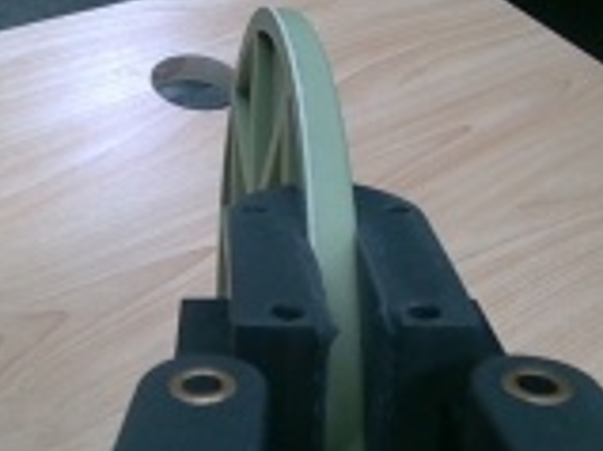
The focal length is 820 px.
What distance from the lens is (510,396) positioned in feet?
0.241

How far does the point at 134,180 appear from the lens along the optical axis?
0.371 metres

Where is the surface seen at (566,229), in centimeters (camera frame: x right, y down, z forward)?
(12.8, 0.2, 41.3)

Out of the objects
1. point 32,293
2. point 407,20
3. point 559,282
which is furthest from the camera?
point 407,20

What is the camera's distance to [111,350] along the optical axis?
0.304 metres

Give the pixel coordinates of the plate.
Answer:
[290,111]

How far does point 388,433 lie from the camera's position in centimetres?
8.2

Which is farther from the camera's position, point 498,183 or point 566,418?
point 498,183

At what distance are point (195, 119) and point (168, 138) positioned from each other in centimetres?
2.2

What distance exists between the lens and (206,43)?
46.1cm

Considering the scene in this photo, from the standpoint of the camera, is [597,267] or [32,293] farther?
[597,267]

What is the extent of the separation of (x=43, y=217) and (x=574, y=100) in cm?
32.0

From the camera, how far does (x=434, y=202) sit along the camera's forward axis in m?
0.406

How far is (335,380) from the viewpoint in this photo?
8.8 cm

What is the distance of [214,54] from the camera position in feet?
1.491

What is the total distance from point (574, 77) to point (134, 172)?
29.1 centimetres

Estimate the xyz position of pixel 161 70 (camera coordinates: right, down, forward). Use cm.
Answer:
(-7.6, -8.4, 43.5)

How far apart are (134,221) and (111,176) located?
31 mm
